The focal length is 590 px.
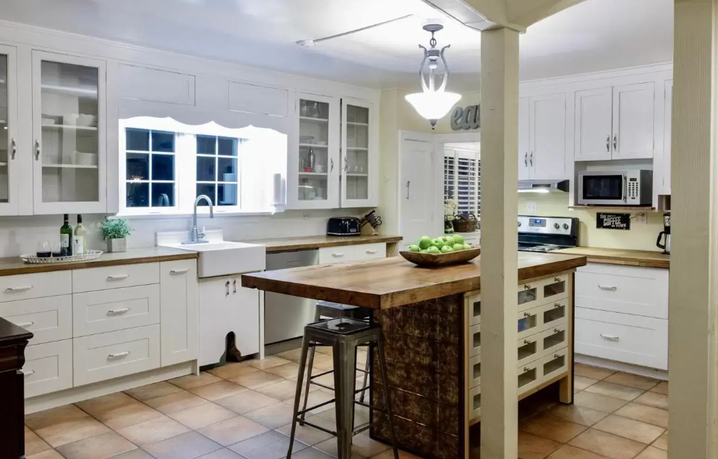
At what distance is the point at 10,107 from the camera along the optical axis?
3603 millimetres

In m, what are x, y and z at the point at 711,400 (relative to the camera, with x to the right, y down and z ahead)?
(1.32, 0.64, 2.23)

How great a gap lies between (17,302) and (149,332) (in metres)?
0.87

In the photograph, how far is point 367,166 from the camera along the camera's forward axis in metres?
5.99

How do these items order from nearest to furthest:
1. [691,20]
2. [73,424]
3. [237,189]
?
1. [691,20]
2. [73,424]
3. [237,189]

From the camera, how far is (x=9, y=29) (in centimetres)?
357

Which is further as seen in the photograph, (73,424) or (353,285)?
(73,424)

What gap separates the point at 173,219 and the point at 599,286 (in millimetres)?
3399

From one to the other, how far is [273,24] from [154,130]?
1.63 m

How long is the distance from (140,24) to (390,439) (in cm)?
288

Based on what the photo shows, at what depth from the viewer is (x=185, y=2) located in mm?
3153

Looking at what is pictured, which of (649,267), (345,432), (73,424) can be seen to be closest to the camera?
(345,432)

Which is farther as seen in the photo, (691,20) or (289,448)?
(289,448)

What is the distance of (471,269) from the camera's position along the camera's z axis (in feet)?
10.3

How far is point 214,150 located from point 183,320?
5.28ft

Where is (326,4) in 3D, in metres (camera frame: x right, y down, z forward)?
(-0.18, -1.25, 3.19)

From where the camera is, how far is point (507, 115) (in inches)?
105

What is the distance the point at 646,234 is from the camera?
4.92 meters

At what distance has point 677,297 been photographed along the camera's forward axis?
2.25 m

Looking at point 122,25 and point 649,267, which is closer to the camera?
point 122,25

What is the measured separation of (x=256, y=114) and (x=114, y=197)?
1420mm

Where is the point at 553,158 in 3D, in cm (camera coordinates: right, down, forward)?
(170, -62, 513)

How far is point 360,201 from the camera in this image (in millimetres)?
5931
